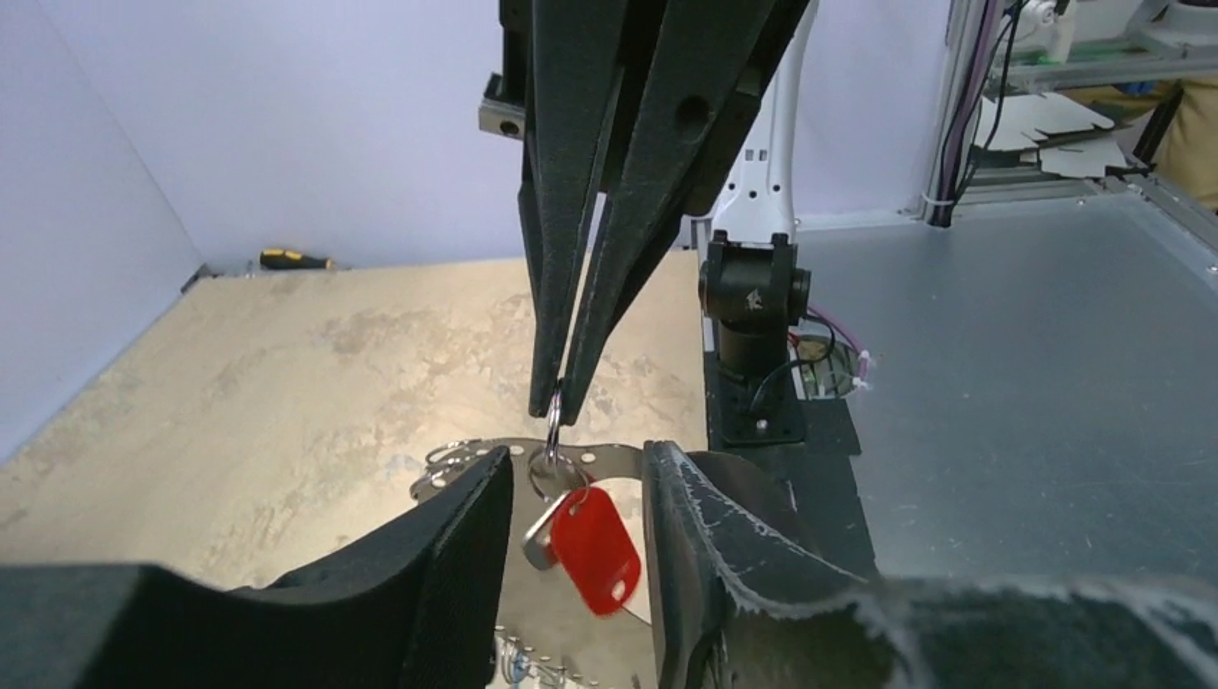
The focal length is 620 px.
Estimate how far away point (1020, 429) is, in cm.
51.1
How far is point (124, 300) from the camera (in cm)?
79.5
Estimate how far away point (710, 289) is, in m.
0.510
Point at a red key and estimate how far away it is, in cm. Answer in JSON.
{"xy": [589, 537], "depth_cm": 17.7}
